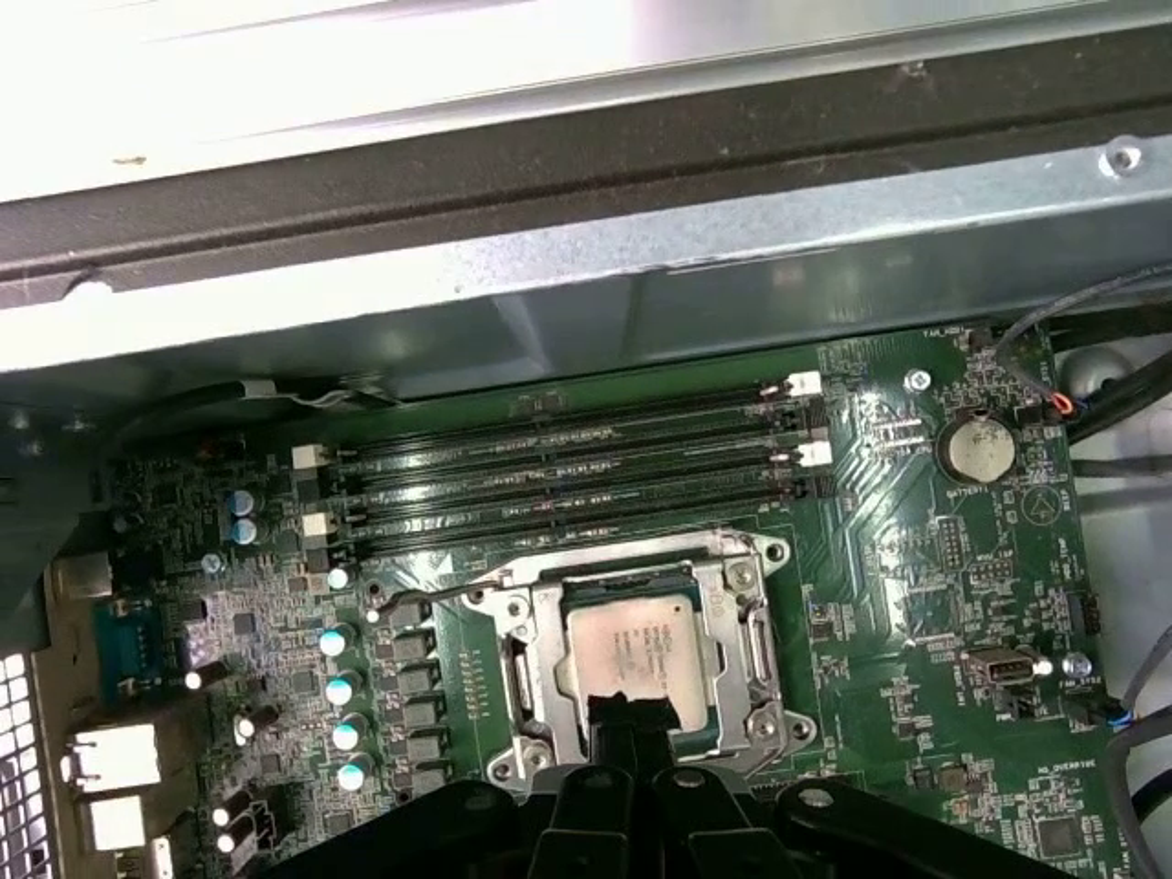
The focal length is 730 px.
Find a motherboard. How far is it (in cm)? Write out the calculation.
Location: (815, 544)
Edges: (109, 703), (1094, 594)
Size in pixels = √((1094 − 109)² + (703 − 594)²) = 991 px
True size ≈ 30.2 cm
Distance = focal length × true size / size in pixels = 730 × 30.2 / 991 = 22.2 cm
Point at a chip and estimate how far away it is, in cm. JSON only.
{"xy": [1059, 834], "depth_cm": 22.2}
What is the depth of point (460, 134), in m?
0.08
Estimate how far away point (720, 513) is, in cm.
22.6
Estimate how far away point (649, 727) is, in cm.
13.7
